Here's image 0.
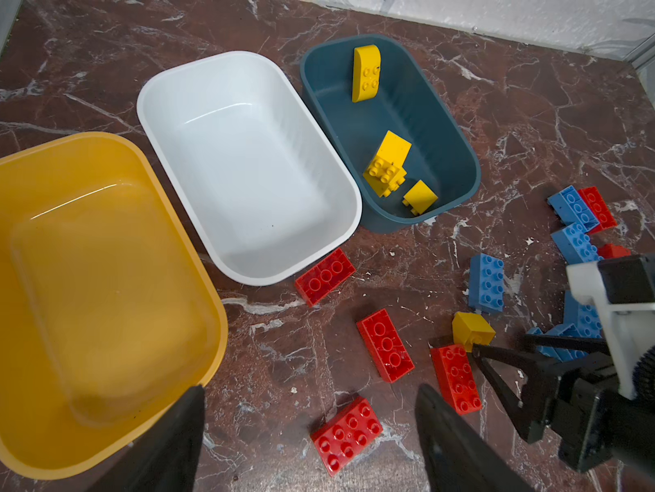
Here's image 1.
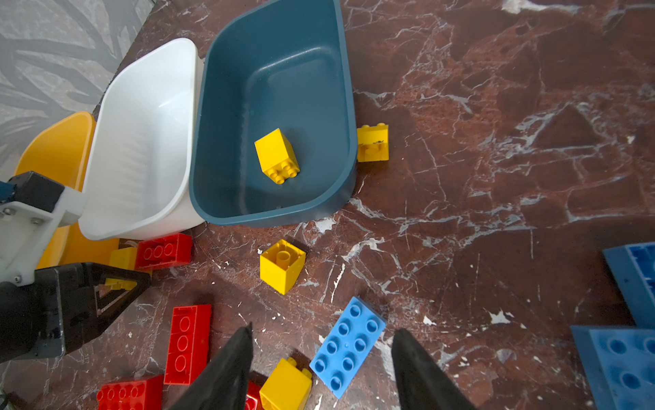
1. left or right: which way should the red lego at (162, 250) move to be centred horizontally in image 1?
Right
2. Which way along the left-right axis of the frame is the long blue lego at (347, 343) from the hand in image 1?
Right
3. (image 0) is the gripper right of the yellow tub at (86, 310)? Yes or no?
Yes
